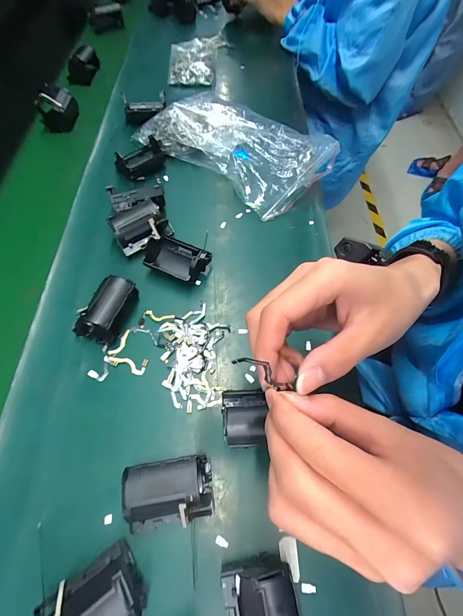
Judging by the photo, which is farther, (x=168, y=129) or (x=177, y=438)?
(x=168, y=129)

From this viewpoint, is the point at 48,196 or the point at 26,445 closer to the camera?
the point at 26,445

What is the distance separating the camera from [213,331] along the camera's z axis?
333 millimetres

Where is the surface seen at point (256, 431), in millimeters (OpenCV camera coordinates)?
(24, 119, 275)

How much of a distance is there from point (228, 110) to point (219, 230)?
232mm

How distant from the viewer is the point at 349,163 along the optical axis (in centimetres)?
79.6

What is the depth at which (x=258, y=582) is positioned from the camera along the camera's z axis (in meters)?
0.205

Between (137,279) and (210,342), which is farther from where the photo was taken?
(137,279)

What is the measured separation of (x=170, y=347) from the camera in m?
0.321

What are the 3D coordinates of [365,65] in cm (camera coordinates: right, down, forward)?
(27.0, -49.1, 58.1)

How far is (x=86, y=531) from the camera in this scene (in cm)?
24.5

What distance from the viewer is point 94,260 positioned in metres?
0.382

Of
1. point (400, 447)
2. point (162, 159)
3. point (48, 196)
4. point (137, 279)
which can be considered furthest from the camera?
point (48, 196)

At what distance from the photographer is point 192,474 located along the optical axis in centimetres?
23.7

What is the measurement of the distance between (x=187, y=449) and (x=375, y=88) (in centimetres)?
80.8

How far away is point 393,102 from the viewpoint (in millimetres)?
697

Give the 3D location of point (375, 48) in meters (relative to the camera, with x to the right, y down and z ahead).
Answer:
(0.279, -0.502, 0.556)

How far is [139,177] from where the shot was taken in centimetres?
43.6

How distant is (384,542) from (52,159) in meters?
0.675

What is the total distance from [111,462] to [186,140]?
448mm

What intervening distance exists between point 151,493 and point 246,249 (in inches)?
11.63

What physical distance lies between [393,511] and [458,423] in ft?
0.584

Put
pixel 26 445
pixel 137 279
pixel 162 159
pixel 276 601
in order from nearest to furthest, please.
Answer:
1. pixel 276 601
2. pixel 26 445
3. pixel 137 279
4. pixel 162 159
